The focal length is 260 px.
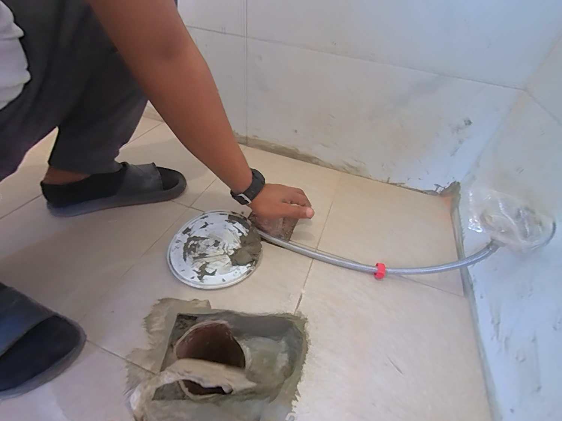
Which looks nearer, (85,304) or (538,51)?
(538,51)

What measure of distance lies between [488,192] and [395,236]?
0.783 ft

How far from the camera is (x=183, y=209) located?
1.933ft

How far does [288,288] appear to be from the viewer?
1.508 feet

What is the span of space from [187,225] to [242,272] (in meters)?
0.162

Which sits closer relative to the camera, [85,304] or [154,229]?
[85,304]

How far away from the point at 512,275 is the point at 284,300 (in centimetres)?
34.7

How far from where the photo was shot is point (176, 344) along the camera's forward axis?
1.290 feet

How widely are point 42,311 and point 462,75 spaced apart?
0.793 m

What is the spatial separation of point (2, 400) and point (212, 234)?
13.49 inches

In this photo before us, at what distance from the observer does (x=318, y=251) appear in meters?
0.528

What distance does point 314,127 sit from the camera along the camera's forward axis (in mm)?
712

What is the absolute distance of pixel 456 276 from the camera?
19.70 inches

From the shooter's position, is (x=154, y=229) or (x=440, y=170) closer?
(x=154, y=229)

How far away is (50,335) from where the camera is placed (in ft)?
1.130

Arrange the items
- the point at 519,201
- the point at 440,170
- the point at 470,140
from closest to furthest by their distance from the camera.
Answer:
the point at 519,201
the point at 470,140
the point at 440,170

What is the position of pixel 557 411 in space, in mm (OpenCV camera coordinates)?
(285, 208, 269)

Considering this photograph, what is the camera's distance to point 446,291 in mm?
483

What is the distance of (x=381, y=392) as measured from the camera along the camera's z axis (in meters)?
0.347

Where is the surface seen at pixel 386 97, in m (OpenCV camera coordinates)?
(0.245, -0.262, 0.604)

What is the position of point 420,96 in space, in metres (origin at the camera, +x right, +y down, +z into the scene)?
(0.305, -0.248, 0.567)

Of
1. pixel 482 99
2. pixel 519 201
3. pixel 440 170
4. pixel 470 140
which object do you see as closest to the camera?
pixel 519 201

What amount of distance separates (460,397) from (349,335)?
0.157 metres
